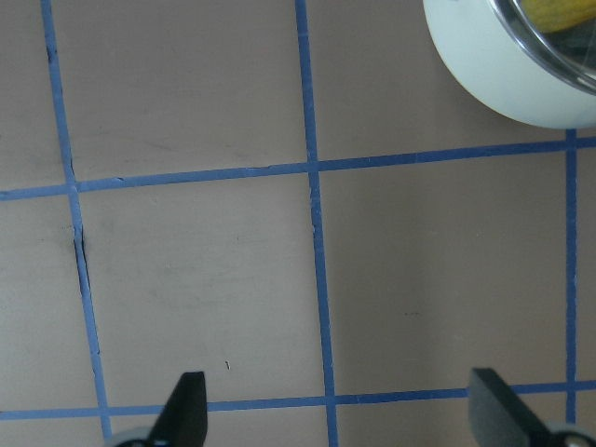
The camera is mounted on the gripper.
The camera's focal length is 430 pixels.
From where the fingers are now, what move reaches the corn? Give all three directions. Measure in mm. Use signs: + is right and up and forward.
Answer:
177, 197, 183
